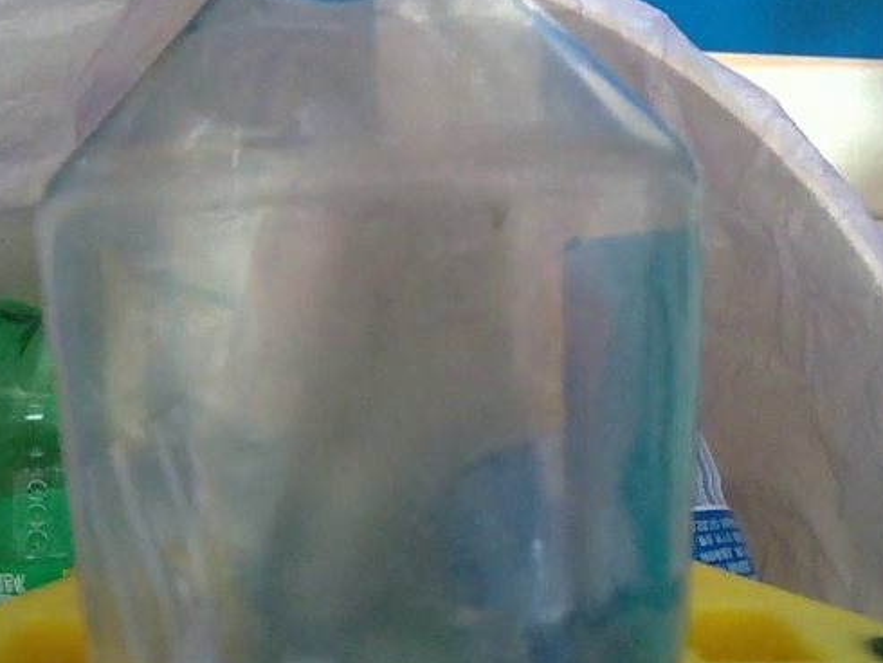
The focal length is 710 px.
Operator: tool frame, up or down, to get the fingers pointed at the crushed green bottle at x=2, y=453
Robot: Down.
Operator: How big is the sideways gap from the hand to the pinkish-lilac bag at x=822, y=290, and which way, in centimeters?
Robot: Right 8.4 cm.
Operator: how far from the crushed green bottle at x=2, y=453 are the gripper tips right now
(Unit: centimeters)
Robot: 15.7 cm.
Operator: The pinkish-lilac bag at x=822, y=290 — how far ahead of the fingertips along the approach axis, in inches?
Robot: 2.3 in.
